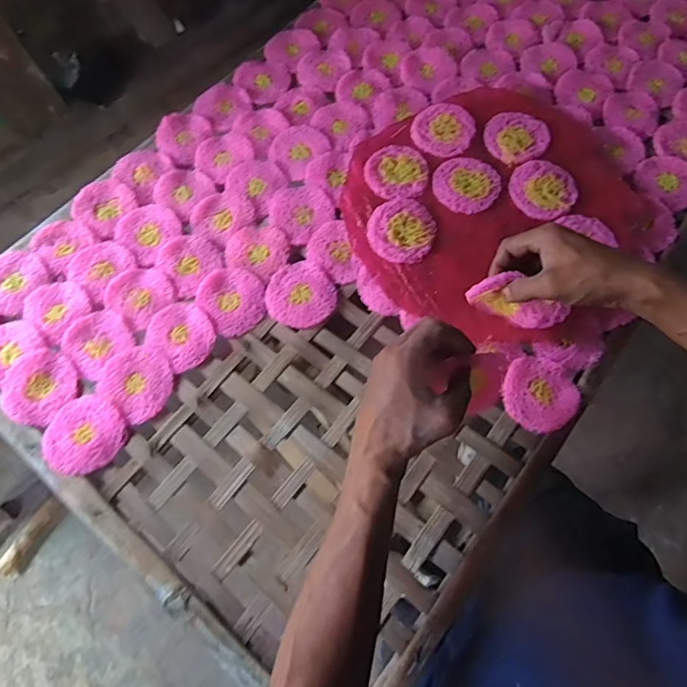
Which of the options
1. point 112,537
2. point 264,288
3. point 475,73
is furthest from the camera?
point 475,73

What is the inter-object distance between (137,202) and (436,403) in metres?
0.454

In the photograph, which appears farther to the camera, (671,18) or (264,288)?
(671,18)

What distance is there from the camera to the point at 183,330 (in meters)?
0.556

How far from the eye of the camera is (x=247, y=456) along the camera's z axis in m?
0.517

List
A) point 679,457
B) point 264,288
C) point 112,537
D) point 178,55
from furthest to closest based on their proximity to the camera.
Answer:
1. point 679,457
2. point 178,55
3. point 264,288
4. point 112,537

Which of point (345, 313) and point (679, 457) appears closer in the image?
point (345, 313)

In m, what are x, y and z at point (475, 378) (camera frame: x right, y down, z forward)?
(0.119, 0.030, 0.446)

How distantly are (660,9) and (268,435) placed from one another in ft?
2.631

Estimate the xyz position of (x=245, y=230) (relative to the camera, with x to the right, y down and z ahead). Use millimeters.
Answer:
(-119, -140, 596)

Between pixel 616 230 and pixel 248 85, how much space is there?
1.704 ft

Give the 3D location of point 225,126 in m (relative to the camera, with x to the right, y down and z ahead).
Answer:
(-0.157, -0.291, 0.639)

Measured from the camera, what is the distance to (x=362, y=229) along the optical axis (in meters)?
0.574

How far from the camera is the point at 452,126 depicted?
0.607 meters

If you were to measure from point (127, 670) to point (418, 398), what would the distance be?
4.112 ft

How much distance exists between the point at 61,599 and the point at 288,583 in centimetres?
110.1

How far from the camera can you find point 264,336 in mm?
559

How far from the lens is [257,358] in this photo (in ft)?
1.796

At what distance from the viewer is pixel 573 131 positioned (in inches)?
23.87

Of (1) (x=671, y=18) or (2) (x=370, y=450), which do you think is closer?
(2) (x=370, y=450)

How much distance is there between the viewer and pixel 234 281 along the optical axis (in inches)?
22.47

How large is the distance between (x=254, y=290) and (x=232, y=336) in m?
0.057

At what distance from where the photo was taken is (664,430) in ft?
4.471
